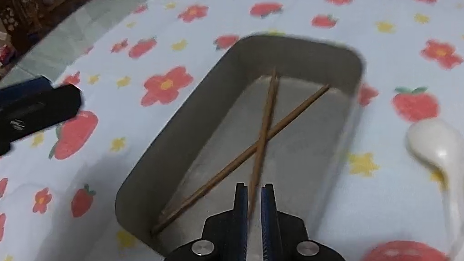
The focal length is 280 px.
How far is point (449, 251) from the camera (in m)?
0.15
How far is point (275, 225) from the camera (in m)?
0.09
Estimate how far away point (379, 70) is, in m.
0.28
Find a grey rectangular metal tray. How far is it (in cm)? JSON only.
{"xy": [218, 122], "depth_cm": 26.1}
